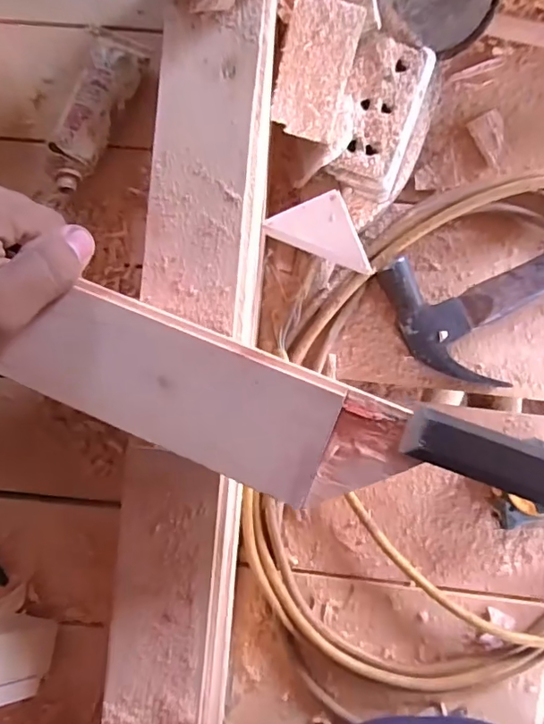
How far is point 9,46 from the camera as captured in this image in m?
0.34

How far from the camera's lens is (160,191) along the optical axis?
29.1cm

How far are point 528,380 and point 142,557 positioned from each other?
1.083 ft

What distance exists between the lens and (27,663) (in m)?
0.32

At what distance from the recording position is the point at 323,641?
1.357ft

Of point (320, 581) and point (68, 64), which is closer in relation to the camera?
point (68, 64)

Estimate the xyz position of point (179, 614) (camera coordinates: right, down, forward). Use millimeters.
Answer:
(-52, 142, 290)

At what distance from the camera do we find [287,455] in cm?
23.1

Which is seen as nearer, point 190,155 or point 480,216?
point 190,155

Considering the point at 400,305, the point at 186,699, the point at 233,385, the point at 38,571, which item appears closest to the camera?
the point at 233,385

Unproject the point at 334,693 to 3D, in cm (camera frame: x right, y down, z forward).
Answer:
(5.2, 27.5, 42.7)

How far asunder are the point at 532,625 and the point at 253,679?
0.766ft

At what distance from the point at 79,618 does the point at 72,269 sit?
231 millimetres

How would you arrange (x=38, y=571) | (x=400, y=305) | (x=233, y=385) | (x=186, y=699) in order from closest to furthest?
1. (x=233, y=385)
2. (x=186, y=699)
3. (x=38, y=571)
4. (x=400, y=305)

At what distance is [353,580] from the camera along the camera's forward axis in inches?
16.88

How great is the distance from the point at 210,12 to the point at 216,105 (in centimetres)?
5.2

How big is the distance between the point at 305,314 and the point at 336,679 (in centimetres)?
30.4

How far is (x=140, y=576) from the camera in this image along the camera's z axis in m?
0.29

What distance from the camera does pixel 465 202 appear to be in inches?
16.06

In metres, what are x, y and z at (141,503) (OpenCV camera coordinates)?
(-0.073, 0.080, 0.290)

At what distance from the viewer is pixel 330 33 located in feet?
1.11

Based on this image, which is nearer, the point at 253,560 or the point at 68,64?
the point at 68,64

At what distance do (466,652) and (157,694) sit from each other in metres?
0.27
